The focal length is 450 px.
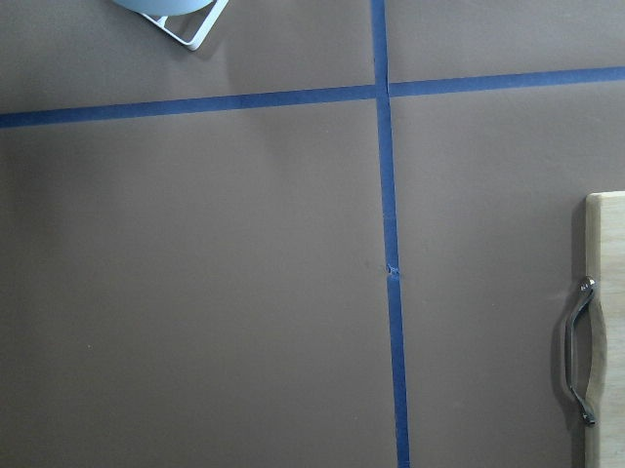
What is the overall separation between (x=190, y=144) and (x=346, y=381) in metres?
0.212

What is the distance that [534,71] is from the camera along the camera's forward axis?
0.324 m

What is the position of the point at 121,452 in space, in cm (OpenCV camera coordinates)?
(-14.8, 16.8, 35.1)

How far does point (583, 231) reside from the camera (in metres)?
0.337

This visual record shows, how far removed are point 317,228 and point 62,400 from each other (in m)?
0.235

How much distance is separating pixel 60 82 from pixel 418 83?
25.4cm

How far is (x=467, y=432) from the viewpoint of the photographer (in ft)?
1.163

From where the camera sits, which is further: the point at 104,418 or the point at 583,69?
the point at 104,418

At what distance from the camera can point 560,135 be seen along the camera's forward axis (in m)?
0.329

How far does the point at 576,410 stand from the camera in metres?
0.353

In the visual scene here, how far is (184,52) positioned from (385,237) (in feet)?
0.639

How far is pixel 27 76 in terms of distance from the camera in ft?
1.047

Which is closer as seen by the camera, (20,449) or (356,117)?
(356,117)

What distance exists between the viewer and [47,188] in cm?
32.8

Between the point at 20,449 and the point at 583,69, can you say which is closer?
the point at 583,69

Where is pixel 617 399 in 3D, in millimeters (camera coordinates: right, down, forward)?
(227, 121, 336)

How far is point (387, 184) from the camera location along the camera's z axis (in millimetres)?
332

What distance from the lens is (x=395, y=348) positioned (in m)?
0.346

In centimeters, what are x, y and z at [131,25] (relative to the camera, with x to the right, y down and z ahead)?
(-12.7, -14.7, 31.6)

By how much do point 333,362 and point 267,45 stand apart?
23.7cm
